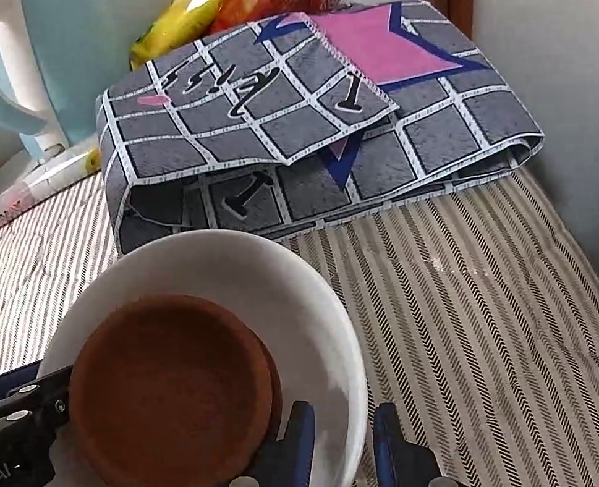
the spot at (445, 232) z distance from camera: 19.3 centimetres
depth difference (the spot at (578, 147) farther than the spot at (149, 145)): 9.9 centimetres
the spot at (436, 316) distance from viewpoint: 16.4 centimetres
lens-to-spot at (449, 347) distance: 15.3 centimetres
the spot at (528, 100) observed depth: 34.3 centimetres
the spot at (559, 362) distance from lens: 13.6 centimetres
